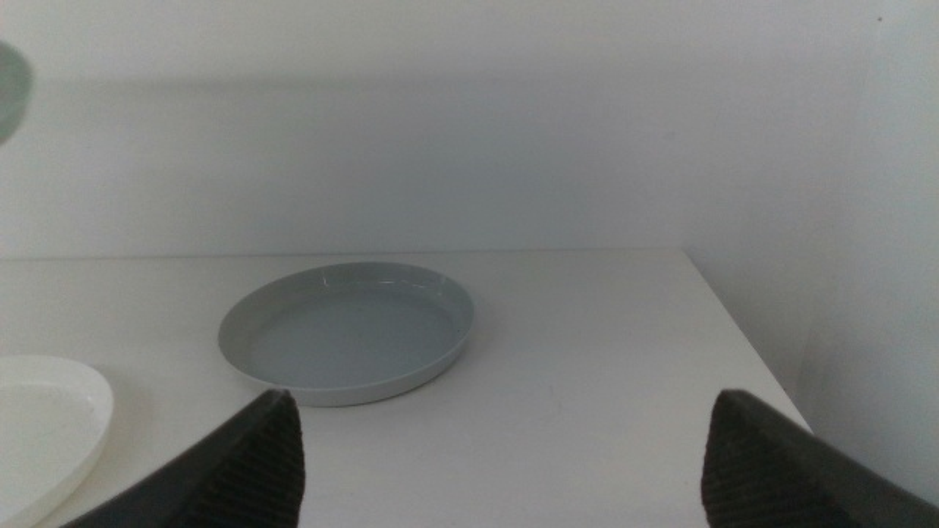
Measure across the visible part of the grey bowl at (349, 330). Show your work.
Physical size ≈ 18.2 cm
Opposite edges: (223, 355), (472, 313)
Size in pixels = √((472 - 223)² + (355 - 313)²) = 253 px
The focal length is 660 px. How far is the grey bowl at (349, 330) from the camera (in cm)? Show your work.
Depth = focal length × physical size / size in pixels = 660 × 18.2 / 253 = 47.5 cm
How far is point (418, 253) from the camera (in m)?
0.65
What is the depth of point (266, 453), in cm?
10.0
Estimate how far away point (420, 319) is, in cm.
52.6
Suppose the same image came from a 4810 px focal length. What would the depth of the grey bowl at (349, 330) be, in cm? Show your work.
Depth = focal length × physical size / size in pixels = 4810 × 18.2 / 253 = 346.0 cm
